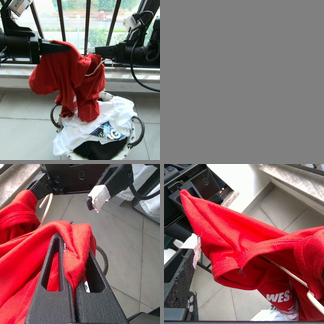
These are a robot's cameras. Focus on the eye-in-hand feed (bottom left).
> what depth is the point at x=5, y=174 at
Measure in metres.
It's about 0.744 m away.
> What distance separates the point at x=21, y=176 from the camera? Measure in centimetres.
Approximately 78.8 cm.
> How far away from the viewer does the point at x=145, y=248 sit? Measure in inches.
I'd say 57.4 in.
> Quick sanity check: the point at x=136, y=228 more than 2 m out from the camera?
No
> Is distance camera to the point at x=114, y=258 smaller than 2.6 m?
Yes
